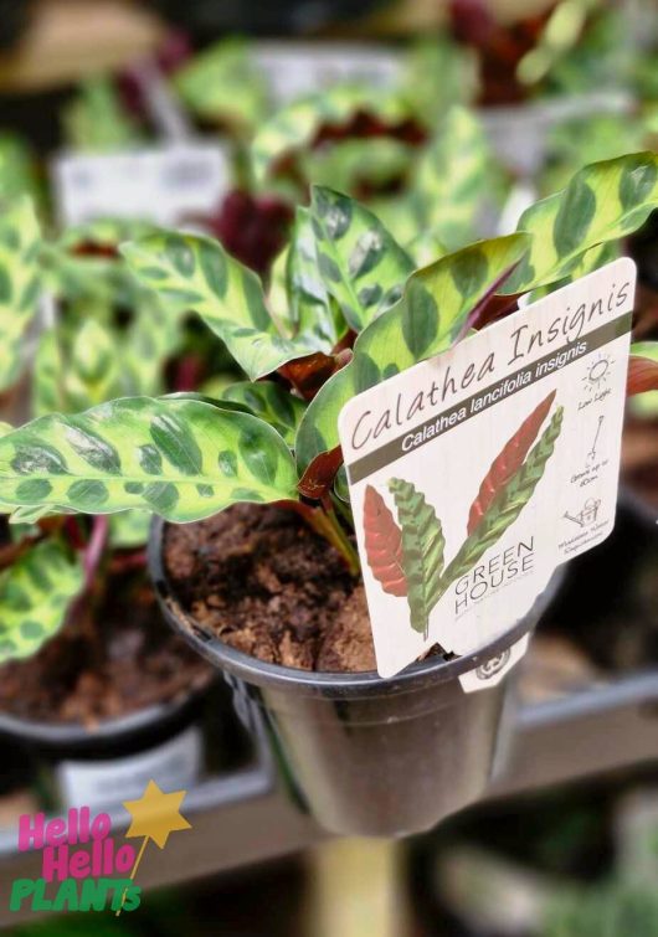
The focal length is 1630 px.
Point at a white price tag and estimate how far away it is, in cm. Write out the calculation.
Position in the image: (488, 468)
Opposite edges: (380, 673), (622, 260)
Apparent span = sqrt((622 - 380)^2 + (673 - 260)^2) = 479 px
Physical span ≈ 13.7 cm
Depth = focal length * physical span / apparent span = 1630 * 13.7 / 479 = 46.6 cm
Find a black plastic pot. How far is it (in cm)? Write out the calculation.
Position in the image: (373, 725)
Opposite edges: (164, 613), (492, 770)
Apparent span = sqrt((492 - 164)^2 + (770 - 613)^2) = 364 px
Physical span ≈ 11.7 cm
Depth = focal length * physical span / apparent span = 1630 * 11.7 / 364 = 52.4 cm
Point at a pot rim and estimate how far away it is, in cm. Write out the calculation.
Position in the image: (330, 678)
Opposite edges: (166, 618), (531, 629)
Apparent span = sqrt((531 - 166)^2 + (629 - 618)^2) = 365 px
Physical span ≈ 10.9 cm
Depth = focal length * physical span / apparent span = 1630 * 10.9 / 365 = 48.7 cm
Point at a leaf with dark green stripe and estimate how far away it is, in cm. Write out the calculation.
Position in the image: (410, 331)
Opposite edges: (296, 443), (524, 235)
Apparent span = sqrt((524 - 296)^2 + (443 - 235)^2) = 309 px
Physical span ≈ 8.3 cm
Depth = focal length * physical span / apparent span = 1630 * 8.3 / 309 = 43.8 cm
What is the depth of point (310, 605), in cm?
52.1
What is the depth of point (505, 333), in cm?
44.5
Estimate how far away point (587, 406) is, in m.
0.479
